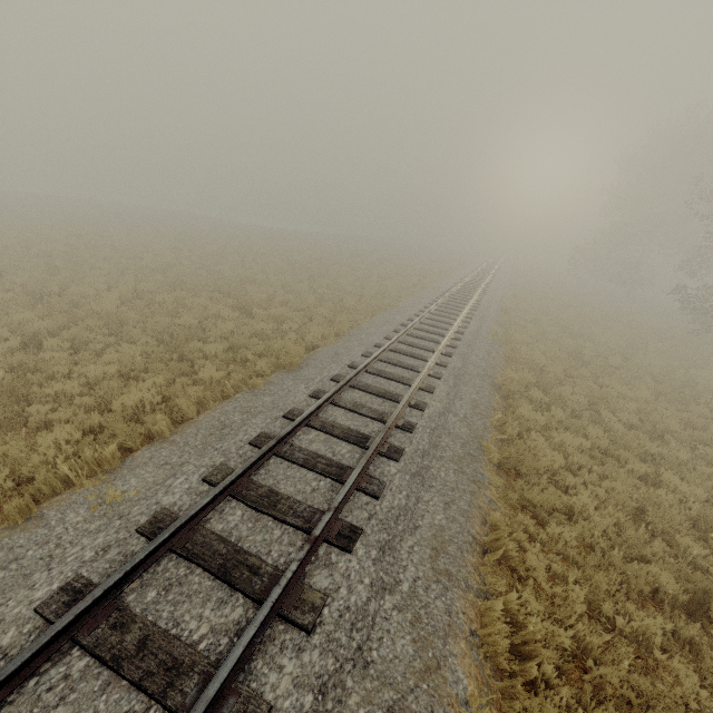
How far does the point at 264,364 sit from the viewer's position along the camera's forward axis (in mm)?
9969

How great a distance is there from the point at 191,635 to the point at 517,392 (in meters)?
9.97

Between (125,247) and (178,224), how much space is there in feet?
57.9

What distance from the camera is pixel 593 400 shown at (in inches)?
456

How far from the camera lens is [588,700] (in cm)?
388

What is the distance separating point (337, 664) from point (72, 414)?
22.6 ft

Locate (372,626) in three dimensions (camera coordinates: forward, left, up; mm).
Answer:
(4012, -182, -3040)

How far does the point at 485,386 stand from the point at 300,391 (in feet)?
18.9

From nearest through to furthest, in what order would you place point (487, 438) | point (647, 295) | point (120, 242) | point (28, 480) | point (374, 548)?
point (374, 548) < point (28, 480) < point (487, 438) < point (120, 242) < point (647, 295)

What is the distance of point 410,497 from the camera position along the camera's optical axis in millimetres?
5887

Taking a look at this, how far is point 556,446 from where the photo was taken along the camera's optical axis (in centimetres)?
863

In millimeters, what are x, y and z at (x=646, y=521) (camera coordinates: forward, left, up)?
(6945, -5654, -3223)

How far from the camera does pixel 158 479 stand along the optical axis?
5.50 m

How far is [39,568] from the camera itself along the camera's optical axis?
4.03 meters

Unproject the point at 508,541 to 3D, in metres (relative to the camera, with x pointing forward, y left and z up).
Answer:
(5.43, -2.32, -2.83)

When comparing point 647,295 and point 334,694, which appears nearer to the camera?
point 334,694

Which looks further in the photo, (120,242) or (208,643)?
(120,242)

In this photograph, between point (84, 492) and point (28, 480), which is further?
point (28, 480)

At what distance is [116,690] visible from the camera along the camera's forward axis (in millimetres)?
3082

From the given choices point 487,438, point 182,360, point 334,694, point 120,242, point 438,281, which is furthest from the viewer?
point 438,281

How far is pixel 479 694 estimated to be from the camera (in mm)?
3814
